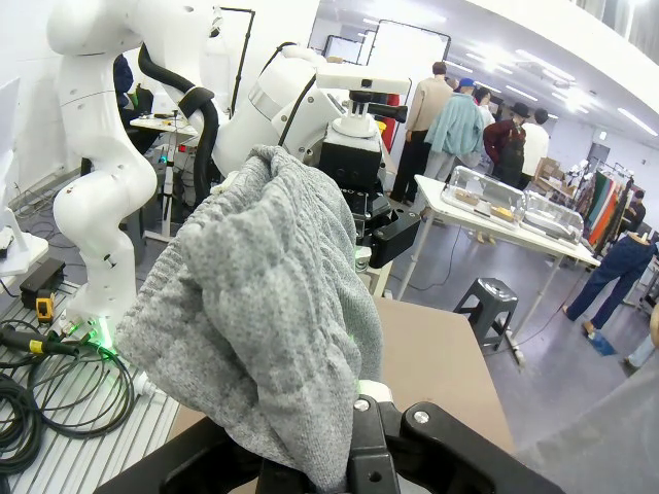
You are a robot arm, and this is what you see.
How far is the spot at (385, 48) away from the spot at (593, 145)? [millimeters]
3699 millimeters
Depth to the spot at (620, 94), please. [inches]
135.5 inches
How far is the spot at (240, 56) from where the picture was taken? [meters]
2.168 meters
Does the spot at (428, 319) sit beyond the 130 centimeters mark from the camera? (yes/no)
no
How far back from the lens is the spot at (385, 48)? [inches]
158.0 inches
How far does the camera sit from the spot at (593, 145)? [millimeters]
4749 millimeters
